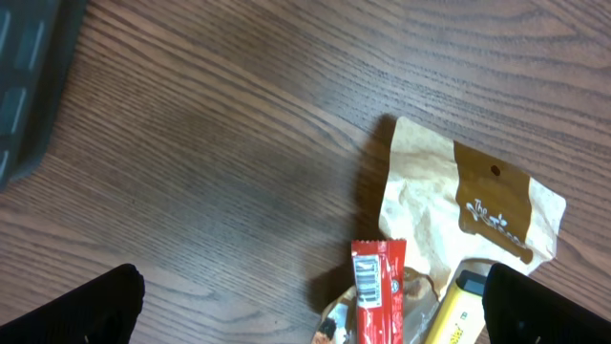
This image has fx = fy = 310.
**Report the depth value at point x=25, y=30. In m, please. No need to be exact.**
0.14 meters

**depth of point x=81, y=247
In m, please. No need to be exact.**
0.23 meters

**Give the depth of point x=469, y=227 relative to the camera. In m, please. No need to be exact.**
0.19 meters

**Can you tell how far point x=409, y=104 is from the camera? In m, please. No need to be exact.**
0.21 meters

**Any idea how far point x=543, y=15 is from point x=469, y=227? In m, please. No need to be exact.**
0.15 meters

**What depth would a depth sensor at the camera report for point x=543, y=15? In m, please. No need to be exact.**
0.20 meters

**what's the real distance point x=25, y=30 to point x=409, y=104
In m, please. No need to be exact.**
0.21 meters

